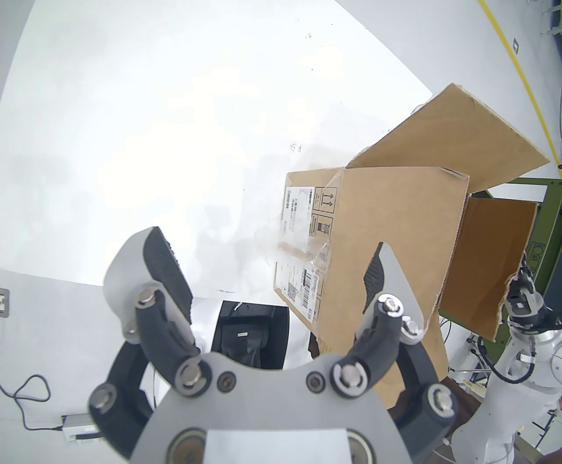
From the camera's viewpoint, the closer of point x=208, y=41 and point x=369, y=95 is point x=208, y=41.
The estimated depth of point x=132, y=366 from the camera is seven centimetres.
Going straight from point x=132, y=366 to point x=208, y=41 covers forty-one centimetres.
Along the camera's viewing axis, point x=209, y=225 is thirty-six centimetres out.
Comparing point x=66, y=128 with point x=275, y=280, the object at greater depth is point x=275, y=280.
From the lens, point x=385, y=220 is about twenty centimetres away.
